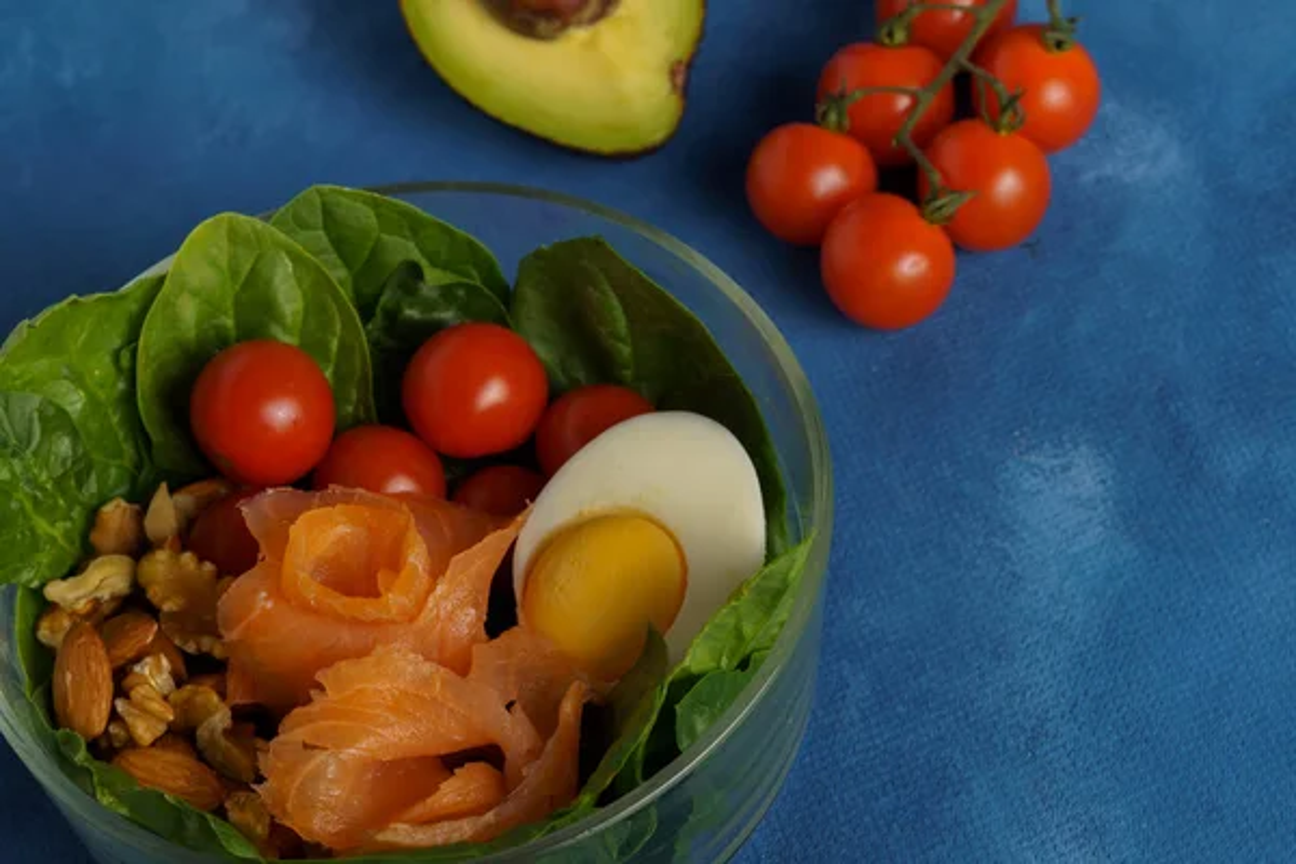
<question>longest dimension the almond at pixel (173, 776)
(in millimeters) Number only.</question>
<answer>21</answer>
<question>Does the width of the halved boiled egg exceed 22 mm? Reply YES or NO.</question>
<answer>YES</answer>
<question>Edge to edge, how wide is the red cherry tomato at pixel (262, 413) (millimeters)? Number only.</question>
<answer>28</answer>
